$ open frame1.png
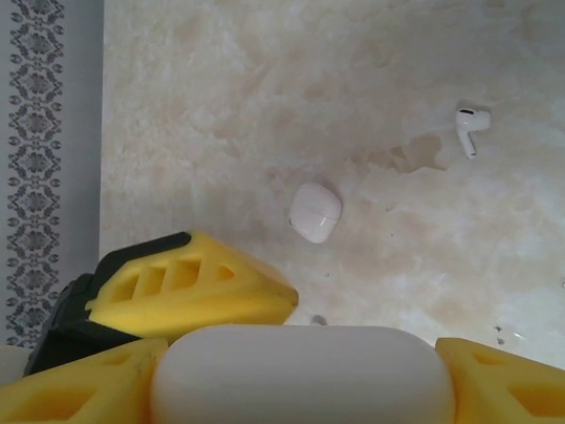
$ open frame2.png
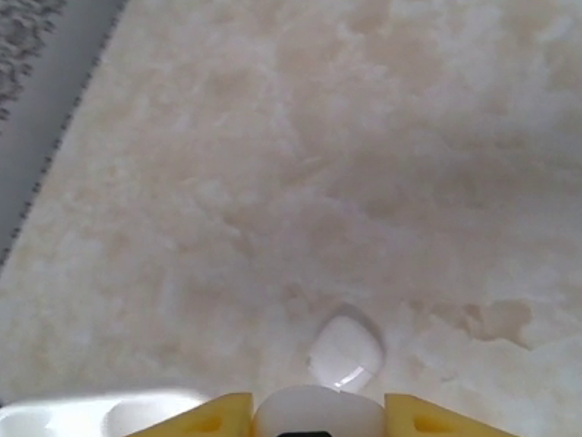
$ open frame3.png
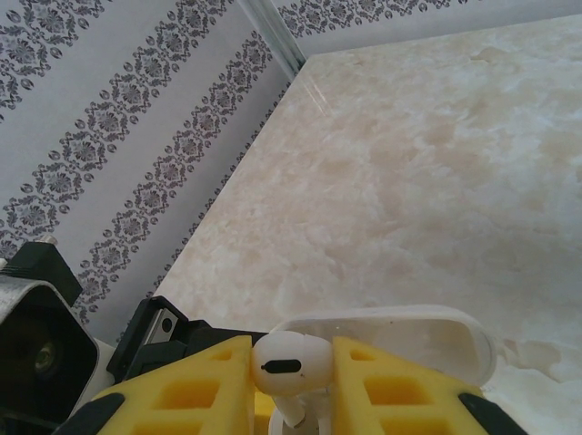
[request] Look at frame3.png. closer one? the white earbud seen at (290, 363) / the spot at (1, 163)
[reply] the white earbud seen at (290, 363)
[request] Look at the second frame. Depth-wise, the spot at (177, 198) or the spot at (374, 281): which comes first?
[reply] the spot at (374, 281)
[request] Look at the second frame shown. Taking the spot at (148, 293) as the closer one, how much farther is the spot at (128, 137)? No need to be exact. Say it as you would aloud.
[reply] ten centimetres
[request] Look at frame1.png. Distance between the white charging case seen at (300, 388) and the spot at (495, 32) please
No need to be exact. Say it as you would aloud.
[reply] twenty-eight centimetres
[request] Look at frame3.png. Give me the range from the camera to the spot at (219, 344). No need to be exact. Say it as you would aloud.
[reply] eight centimetres
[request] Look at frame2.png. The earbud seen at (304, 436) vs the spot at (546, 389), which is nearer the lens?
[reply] the earbud seen at (304, 436)
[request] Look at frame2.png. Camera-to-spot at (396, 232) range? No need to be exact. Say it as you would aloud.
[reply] forty centimetres
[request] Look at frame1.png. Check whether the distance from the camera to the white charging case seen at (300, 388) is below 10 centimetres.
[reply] yep
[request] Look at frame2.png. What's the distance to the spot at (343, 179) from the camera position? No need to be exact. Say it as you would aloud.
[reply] forty-four centimetres
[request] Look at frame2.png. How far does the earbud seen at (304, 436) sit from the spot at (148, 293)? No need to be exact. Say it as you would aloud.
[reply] forty-four centimetres
